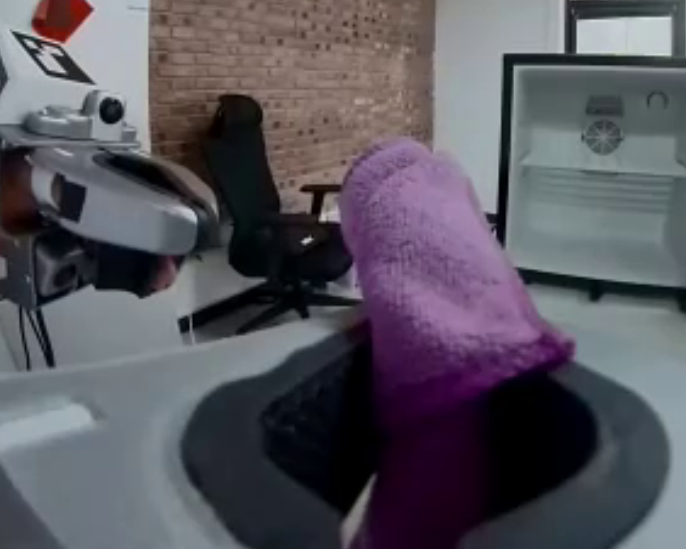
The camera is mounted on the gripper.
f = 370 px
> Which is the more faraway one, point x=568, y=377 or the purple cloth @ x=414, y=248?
The purple cloth @ x=414, y=248.
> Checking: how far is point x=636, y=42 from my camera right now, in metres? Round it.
~1.74 m.
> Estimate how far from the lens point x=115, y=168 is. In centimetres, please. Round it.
~18 cm.
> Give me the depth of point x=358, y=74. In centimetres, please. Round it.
~216 cm.
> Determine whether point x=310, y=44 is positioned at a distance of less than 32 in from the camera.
No.
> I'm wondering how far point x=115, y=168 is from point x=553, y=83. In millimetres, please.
~823 mm.
